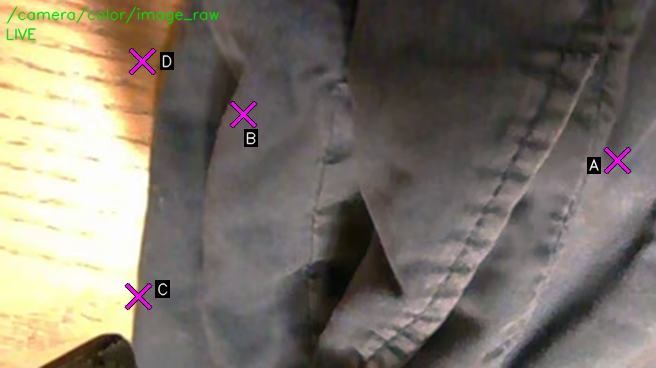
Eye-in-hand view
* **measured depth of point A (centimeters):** 14
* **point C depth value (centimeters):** 16
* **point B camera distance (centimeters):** 14
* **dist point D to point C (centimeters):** 6
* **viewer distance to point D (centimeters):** 13
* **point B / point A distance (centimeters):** 10
